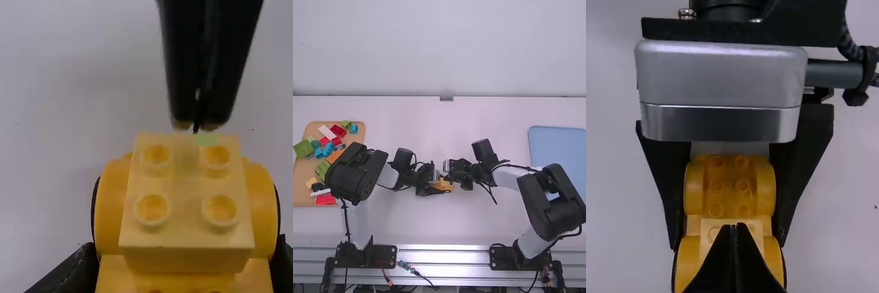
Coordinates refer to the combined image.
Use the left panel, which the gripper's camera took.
Estimate the straight-line distance from the gripper tips to the pale yellow block @ [187, 228]. I need it in centimeters. Tell me briefly.
About 3.4 centimetres straight-line.
